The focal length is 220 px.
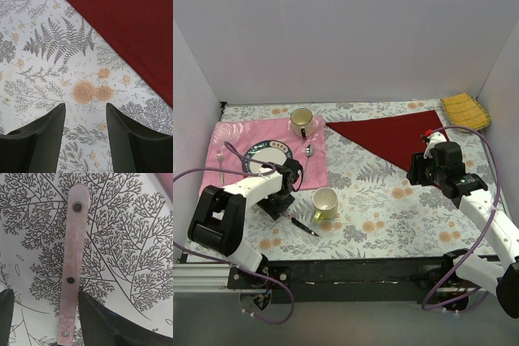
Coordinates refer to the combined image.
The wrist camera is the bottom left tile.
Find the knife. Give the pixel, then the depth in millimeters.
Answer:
(72, 262), 137 millimeters

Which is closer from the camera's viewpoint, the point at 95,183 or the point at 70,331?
the point at 95,183

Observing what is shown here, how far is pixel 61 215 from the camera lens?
0.13m

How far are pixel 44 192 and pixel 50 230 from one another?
23 mm

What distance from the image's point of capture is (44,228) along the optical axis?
133 mm

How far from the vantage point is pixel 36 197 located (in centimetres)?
12.6

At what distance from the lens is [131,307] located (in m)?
0.15

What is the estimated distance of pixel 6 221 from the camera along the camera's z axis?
131mm

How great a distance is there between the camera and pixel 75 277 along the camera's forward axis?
14.1 centimetres

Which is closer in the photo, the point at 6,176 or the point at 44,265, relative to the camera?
the point at 6,176

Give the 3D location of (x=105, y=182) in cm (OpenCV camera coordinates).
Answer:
(1.0, -4.2, 12.3)

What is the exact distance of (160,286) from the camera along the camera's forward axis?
0.15 metres

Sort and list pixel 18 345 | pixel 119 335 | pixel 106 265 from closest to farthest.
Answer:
pixel 119 335 → pixel 106 265 → pixel 18 345

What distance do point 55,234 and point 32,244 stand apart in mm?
17

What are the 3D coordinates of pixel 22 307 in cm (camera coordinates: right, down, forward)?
(-4.8, 3.6, 15.7)

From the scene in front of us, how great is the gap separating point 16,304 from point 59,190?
0.288 ft

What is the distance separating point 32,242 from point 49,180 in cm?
3.9

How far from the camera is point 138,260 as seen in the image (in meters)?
0.14
